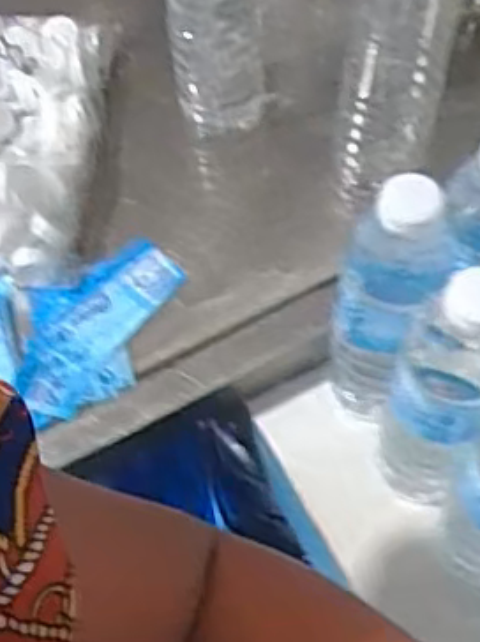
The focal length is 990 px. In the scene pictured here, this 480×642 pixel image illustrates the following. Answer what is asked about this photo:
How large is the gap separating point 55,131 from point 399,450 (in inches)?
12.96

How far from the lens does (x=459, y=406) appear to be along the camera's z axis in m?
0.511

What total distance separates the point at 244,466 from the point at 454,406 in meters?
0.180

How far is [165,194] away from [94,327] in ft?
0.417

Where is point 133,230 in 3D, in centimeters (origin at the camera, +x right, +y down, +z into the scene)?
(-7.6, -6.4, 70.1)

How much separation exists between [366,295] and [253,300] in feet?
0.450

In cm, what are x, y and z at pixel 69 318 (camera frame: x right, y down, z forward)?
(-11.4, -0.2, 65.8)

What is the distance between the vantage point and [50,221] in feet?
2.200

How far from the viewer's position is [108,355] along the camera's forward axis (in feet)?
2.118

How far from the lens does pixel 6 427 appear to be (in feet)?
1.015

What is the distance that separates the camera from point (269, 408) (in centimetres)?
67.0

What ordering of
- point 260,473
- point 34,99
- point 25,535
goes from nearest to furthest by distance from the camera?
point 25,535 → point 260,473 → point 34,99

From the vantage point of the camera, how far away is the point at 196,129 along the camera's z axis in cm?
72.3

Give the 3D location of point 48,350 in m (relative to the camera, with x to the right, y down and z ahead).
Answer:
(-0.126, 0.019, 0.650)

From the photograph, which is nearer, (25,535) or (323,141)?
(25,535)

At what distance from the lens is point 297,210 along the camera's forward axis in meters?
0.705

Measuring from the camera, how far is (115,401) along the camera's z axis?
619 mm

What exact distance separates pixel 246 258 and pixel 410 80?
0.161 metres

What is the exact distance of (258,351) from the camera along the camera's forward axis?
63.4cm

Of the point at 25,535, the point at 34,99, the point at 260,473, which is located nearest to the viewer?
the point at 25,535

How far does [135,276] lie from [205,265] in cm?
5.2

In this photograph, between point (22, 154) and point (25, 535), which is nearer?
point (25, 535)
